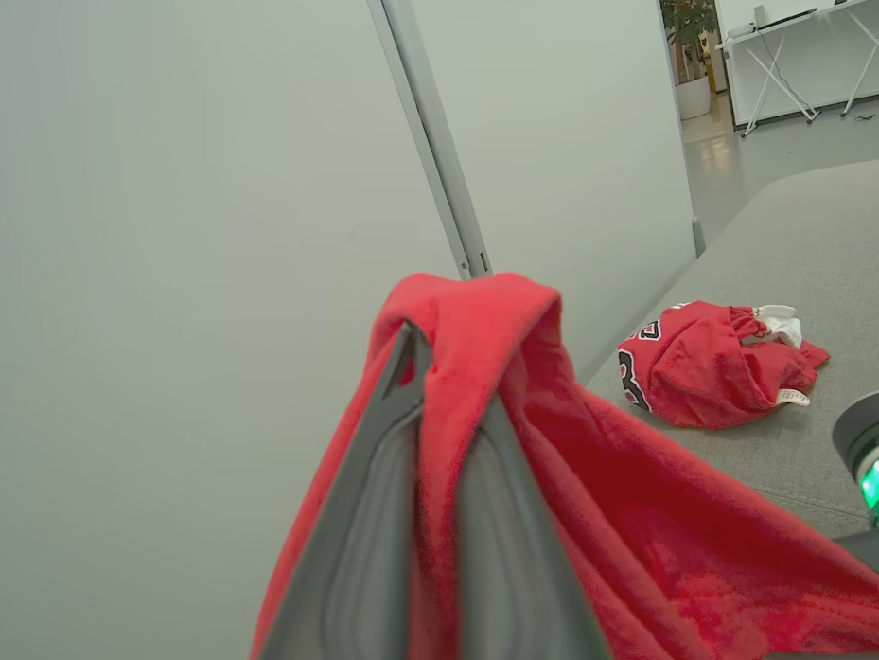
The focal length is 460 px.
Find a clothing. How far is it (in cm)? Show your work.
Position in the image: (719, 363)
Edge pixels: (720, 427), (726, 306)
Size in pixels = √((726 - 720)² + (427 - 306)²) = 121 px
Real size ≈ 11.8 cm
Distance from the camera = focal length · real size / size in pixels = 460 · 11.8 / 121 = 44.9 cm
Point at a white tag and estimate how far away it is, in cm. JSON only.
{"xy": [786, 396], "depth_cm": 41.8}
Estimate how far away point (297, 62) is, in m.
0.59
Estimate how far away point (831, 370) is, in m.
0.46
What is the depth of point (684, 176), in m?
1.38
